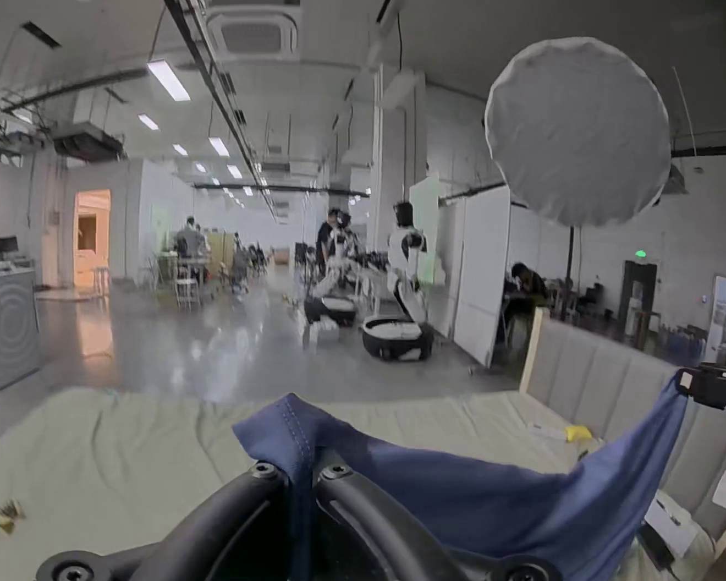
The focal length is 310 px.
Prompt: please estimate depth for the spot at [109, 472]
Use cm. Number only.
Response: 48.5

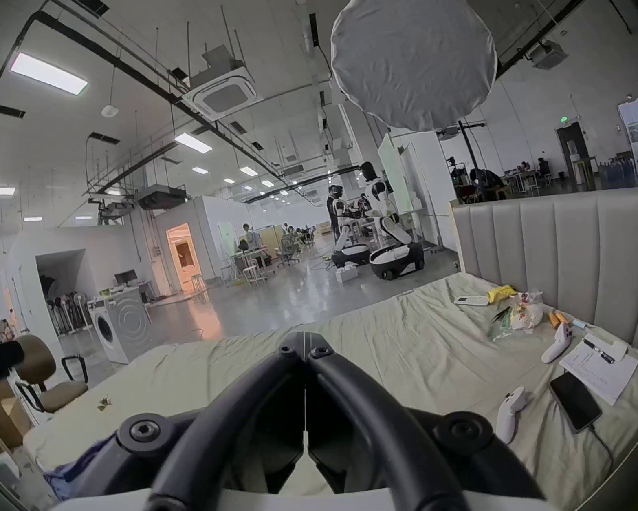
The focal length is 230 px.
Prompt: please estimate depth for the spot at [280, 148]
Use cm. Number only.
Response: 787.4

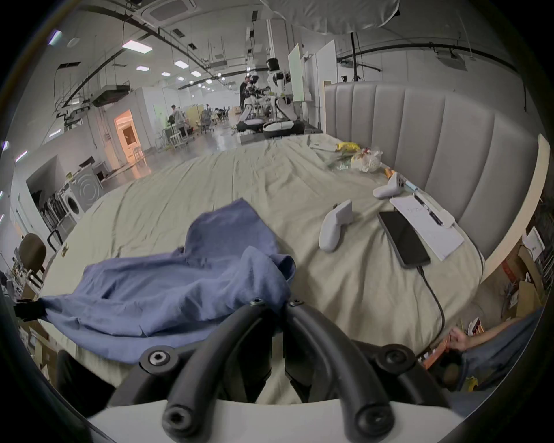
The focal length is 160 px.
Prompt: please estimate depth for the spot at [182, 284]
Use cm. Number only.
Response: 25.2

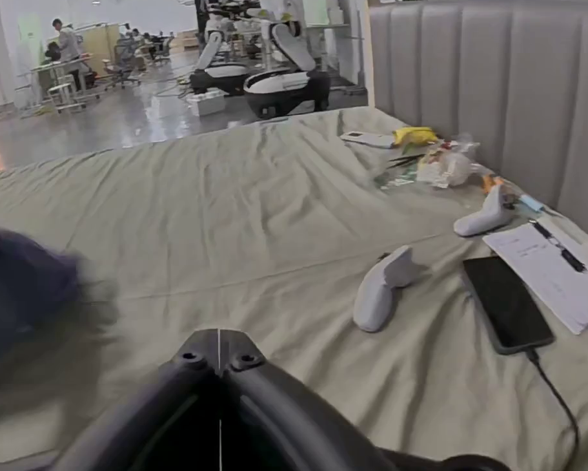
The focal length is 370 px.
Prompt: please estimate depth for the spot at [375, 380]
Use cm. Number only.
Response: 35.5

